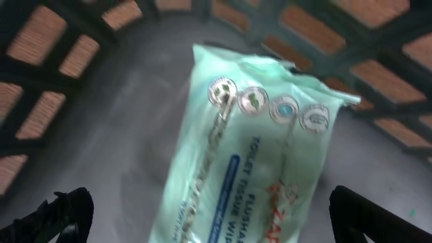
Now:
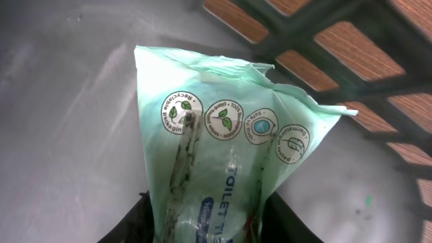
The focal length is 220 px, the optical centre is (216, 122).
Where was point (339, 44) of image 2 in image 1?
[370, 75]
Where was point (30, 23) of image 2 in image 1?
[142, 58]
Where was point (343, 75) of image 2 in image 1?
[377, 98]
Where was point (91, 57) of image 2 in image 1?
[178, 81]
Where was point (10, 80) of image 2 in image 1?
[126, 96]
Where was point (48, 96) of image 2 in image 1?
[148, 108]
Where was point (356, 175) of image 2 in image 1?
[397, 188]
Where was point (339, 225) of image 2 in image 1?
hidden
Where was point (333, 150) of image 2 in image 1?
[373, 162]
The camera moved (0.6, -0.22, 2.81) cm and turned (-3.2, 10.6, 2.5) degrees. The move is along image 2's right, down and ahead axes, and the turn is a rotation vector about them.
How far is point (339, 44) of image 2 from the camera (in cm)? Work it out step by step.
Match in image 1: (370, 75)
Lens distortion: small
Without the rotation = (370, 75) rotated by (3.2, -10.6, -2.5) degrees = (315, 62)
Shift in x = 315 − 339 = -24 px
Pixels from centre = 315 − 216 = 99 px
Depth = (focal length × move right − pixels from centre × move ahead) ÷ shift = (220 × 0.6 − 99 × 2.81) ÷ (-24) = (132 − 278.19) ÷ (-24) = -146.19 ÷ (-24) = 6.1 cm
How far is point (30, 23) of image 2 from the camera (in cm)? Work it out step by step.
Match in image 1: (142, 58)
Lens distortion: small
Without the rotation = (142, 58) rotated by (3.2, -10.6, -2.5) degrees = (88, 43)
Shift in x = 88 − 30 = 58 px
Pixels from centre = 88 − 216 = -128 px
Depth = (focal length × move right − pixels from centre × move ahead) ÷ shift = (220 × 0.6 − (-128) × 2.81) ÷ 58 = (132 − (-359.68)) ÷ 58 = 491.68 ÷ 58 = 8.5 cm
